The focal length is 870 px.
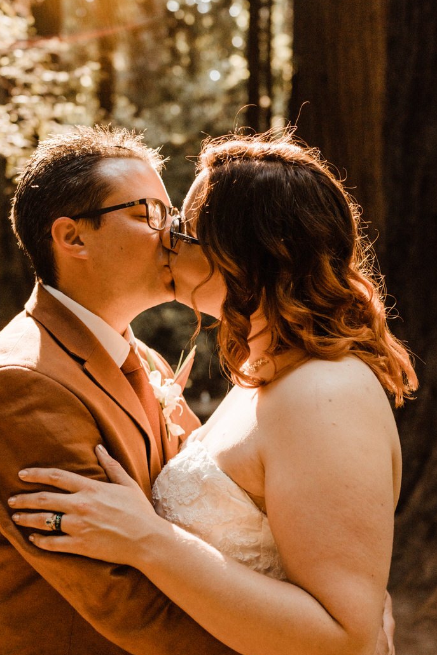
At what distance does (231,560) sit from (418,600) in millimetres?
4265

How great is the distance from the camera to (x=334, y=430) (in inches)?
73.3

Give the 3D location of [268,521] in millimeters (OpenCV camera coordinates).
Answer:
(114, 446, 2009)

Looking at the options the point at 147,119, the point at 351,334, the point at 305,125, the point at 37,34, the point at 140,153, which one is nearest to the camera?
the point at 351,334

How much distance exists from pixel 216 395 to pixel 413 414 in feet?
30.0

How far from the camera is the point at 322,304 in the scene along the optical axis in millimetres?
2084

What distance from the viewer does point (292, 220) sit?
2036 millimetres

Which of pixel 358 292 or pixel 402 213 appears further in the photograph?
pixel 402 213

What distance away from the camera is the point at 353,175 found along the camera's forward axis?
18.5 ft

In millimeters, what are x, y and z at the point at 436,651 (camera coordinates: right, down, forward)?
(1315, 1960, 5290)

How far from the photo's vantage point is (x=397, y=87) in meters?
6.36

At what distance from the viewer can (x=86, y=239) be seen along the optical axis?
2.32 m

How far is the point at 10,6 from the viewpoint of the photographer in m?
5.26

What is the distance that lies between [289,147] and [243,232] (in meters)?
0.26

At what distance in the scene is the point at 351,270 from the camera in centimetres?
215

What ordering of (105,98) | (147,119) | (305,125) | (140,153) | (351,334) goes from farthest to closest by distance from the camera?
(147,119), (105,98), (305,125), (140,153), (351,334)

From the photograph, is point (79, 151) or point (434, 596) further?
point (434, 596)

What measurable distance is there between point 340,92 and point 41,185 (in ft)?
11.9

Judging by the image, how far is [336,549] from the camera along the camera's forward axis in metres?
1.80

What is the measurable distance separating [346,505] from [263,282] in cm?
57

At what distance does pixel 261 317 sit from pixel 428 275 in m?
4.35

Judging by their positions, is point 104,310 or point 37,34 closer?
point 104,310

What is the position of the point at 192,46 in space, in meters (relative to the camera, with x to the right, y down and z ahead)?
(-0.53, -5.67, 17.74)
